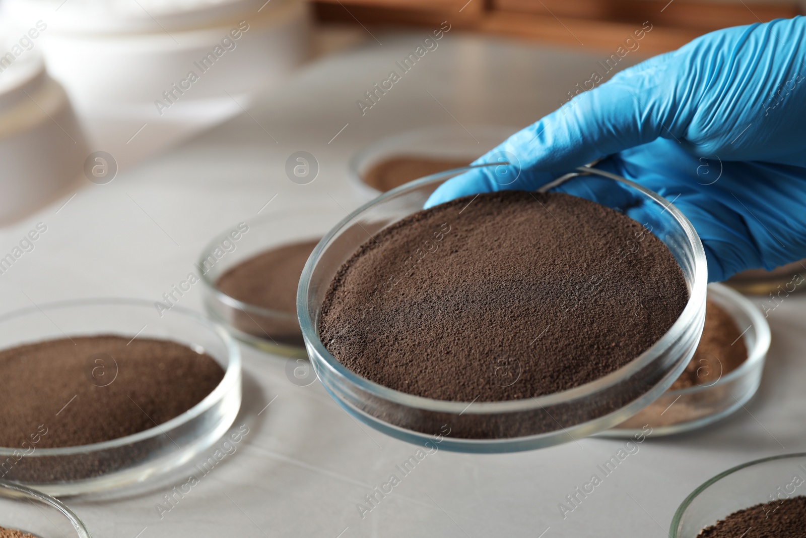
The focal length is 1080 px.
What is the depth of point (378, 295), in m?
0.286
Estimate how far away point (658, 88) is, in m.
0.327
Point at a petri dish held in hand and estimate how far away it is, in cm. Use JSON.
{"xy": [462, 307], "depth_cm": 27.5}
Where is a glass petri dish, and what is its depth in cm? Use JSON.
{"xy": [514, 413], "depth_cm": 25.0}
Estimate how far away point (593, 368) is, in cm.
25.7
